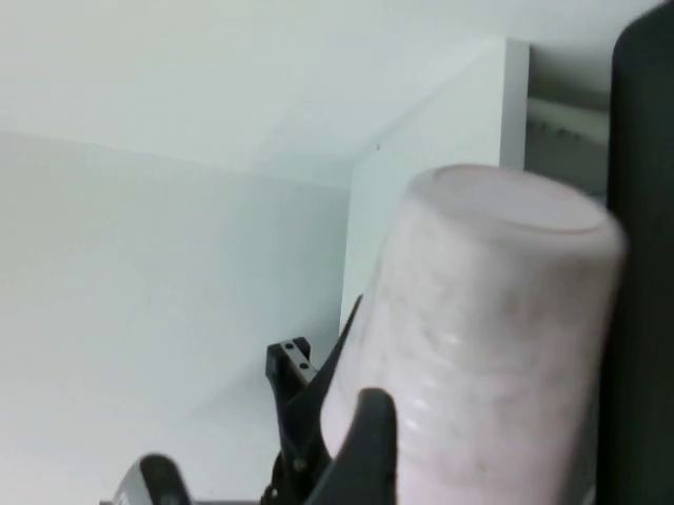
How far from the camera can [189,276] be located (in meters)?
1.360

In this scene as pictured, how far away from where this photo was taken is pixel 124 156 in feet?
4.429

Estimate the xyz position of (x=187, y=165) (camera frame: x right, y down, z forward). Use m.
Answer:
(-0.307, -0.207, 1.392)

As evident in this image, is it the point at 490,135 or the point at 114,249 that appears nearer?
the point at 490,135

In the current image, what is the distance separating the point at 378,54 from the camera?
888mm

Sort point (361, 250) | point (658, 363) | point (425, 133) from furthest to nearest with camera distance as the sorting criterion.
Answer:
point (361, 250) → point (425, 133) → point (658, 363)

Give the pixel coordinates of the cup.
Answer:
(484, 347)

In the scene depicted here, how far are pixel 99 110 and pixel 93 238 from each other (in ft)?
0.872

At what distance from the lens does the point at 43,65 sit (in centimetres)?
102.5

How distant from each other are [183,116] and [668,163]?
83.1 cm

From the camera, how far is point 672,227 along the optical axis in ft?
2.013

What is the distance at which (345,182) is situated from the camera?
1465 mm

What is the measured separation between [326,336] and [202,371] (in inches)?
11.29

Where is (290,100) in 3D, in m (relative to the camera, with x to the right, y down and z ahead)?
(-0.065, -0.268, 1.065)

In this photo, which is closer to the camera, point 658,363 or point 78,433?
point 658,363

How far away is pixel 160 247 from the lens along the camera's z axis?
134.9cm

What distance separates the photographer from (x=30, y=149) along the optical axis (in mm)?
1297

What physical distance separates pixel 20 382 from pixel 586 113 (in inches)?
43.36
